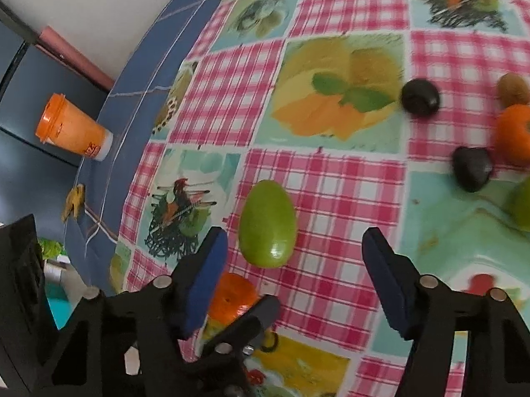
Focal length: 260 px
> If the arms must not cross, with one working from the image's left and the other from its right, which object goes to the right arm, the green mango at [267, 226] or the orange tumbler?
The green mango
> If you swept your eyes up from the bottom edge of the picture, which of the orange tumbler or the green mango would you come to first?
The green mango
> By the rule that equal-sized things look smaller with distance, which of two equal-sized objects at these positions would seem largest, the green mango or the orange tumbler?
The green mango
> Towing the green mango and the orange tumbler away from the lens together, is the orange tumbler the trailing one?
No
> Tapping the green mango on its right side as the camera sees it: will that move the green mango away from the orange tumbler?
No
